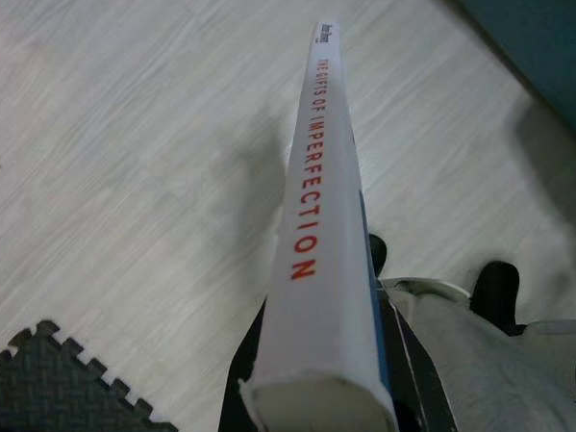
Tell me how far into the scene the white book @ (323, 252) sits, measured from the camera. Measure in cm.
7.8 cm
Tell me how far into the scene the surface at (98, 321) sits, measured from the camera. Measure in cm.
64.0 cm
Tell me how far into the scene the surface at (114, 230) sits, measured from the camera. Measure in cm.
63.6 cm
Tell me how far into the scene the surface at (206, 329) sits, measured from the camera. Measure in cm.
64.4 cm
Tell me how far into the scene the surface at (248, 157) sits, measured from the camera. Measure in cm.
63.5 cm
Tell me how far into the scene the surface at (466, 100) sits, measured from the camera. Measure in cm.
63.3 cm
